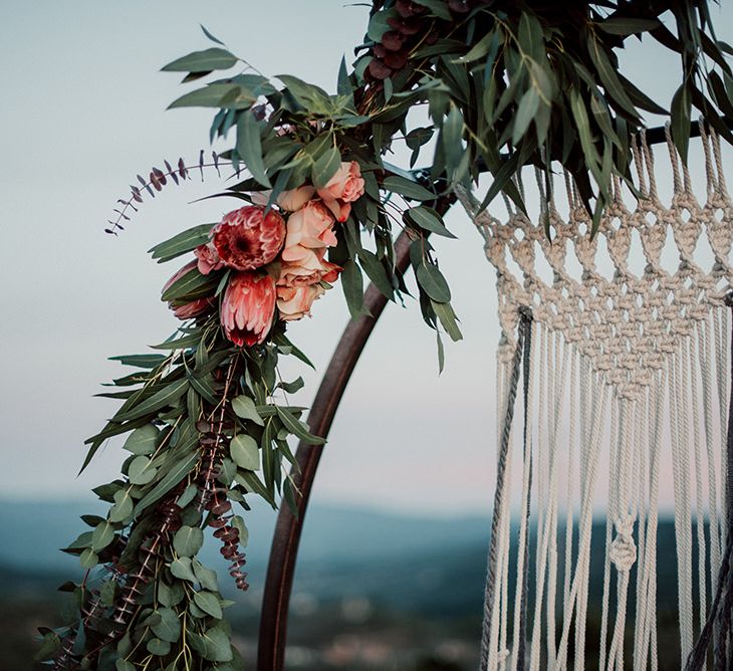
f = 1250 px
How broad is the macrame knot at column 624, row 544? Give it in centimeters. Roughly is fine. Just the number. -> 3
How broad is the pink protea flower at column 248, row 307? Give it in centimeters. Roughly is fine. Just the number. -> 6
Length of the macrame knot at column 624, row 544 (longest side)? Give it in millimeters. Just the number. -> 65
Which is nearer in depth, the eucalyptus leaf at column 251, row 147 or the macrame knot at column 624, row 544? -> eucalyptus leaf
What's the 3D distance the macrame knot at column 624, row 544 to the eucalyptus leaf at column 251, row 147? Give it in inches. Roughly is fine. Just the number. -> 25
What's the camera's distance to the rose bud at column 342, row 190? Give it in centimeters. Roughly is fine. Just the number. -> 141
